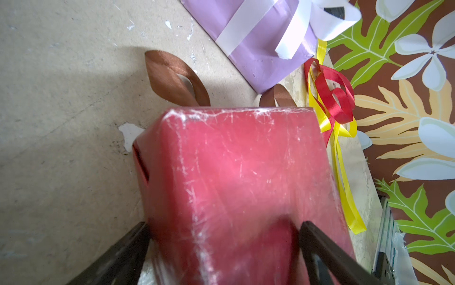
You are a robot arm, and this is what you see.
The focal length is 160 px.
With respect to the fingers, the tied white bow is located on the right.
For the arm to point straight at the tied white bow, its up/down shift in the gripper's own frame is 112 millimeters up.
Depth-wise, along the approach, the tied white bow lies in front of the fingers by 118 millimeters.
